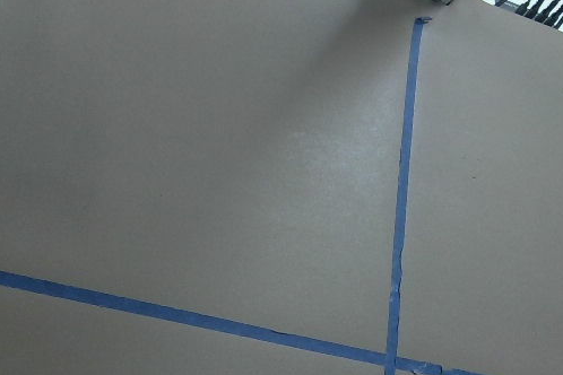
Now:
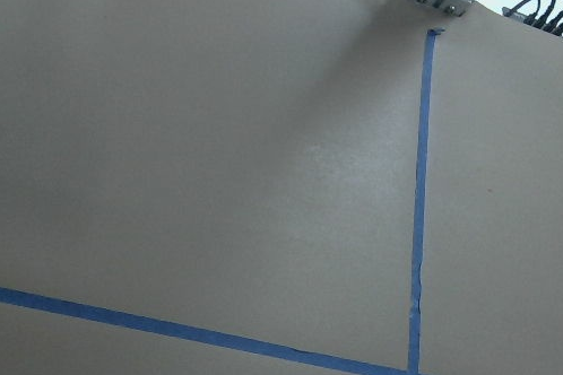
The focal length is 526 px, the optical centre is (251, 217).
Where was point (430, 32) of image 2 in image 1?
[417, 20]
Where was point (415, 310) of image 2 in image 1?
[395, 294]
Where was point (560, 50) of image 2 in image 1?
[550, 40]
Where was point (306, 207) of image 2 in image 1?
[289, 192]
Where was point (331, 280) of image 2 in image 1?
[312, 264]
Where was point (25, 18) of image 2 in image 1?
[12, 3]
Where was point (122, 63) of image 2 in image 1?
[108, 49]
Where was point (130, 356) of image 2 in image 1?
[111, 335]
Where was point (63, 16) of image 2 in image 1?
[50, 1]
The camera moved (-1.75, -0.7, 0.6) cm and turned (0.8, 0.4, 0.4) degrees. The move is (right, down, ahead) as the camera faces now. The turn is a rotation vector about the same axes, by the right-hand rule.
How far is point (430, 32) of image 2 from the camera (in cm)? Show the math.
Match in image 1: (417, 20)
Lens distortion: small
Without the rotation = (417, 20) rotated by (-0.8, -0.4, -0.4) degrees = (411, 28)
Shift in x = 411 - 430 = -19 px
Pixels from centre = 411 - 251 = 160 px
Depth = (focal length · move right - pixels from centre · move ahead) / shift = (526 · (-1.75) - 160 · 0.6) / (-19) = (-920.5 - 96) / (-19) = -1016.5 / (-19) = 53.5 cm
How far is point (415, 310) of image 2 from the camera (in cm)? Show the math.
Match in image 1: (395, 294)
Lens distortion: small
Without the rotation = (395, 294) rotated by (-0.8, -0.4, -0.4) degrees = (392, 300)
Shift in x = 392 - 415 = -23 px
Pixels from centre = 392 - 251 = 141 px
Depth = (focal length · move right - pixels from centre · move ahead) / shift = (526 · (-1.75) - 141 · 0.6) / (-23) = (-920.5 - 84.6) / (-23) = -1005.1 / (-23) = 43.7 cm
